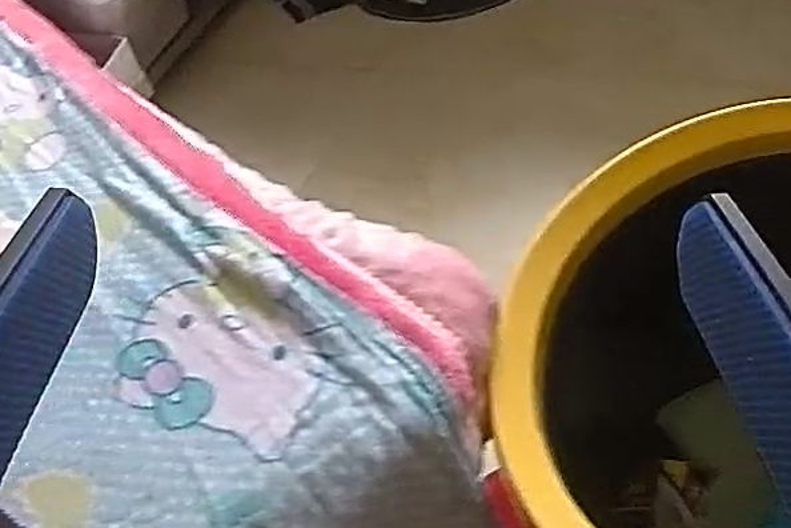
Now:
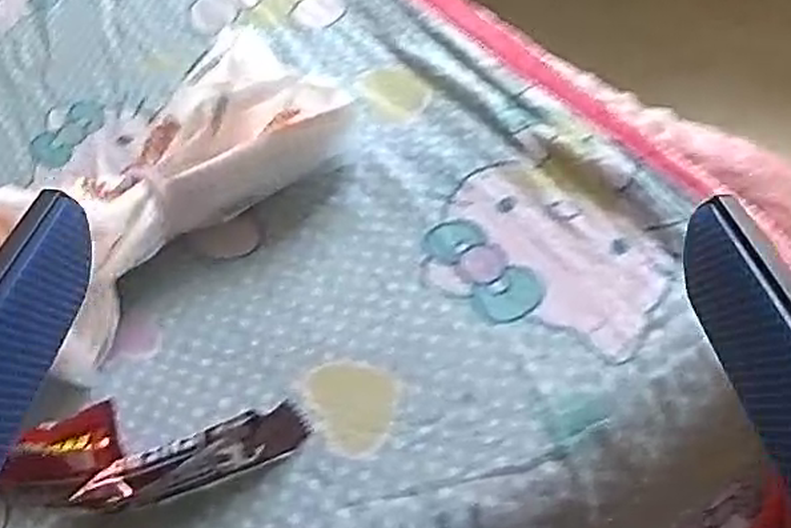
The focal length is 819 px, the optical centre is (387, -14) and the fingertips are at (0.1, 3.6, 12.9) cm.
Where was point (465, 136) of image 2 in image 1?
[155, 261]
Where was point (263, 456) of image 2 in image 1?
out of view
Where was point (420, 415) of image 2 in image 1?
[110, 514]
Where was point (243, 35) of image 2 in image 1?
out of view
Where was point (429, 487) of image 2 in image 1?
out of view
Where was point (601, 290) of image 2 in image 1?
[261, 394]
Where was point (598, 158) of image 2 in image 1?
[262, 271]
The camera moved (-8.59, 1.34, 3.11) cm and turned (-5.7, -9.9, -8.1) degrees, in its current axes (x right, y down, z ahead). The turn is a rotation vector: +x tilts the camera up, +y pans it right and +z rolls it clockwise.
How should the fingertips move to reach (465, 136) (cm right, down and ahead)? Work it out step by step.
Same point in image 1: (155, 261)
Lens distortion: too large to triangulate
Estimated depth: about 32.3 cm
Right of the camera = (x - centre x) * depth / focal length = (465 - 387) * 32.3 / 819 = 3.1 cm
Down from the camera = (y - centre y) * depth / focal length = (136 - (-14)) * 32.3 / 819 = 5.9 cm
Offset = (right, down, depth) - fingertips = (3.1, 5.9, 32.3) - (0.1, 3.6, 12.9) = (3.0, 2.3, 19.4) cm
Between the fingers? no
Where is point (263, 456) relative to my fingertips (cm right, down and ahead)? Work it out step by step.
Same point in image 1: out of view, so can't triangulate
Estimated depth: about 21.8 cm
Right of the camera: about -3.8 cm
Down from the camera: about 14.3 cm
Offset = (right, down, depth) - fingertips = (-3.8, 14.3, 21.8) - (0.1, 3.6, 12.9) = (-3.9, 10.7, 8.9) cm
Between the fingers? no
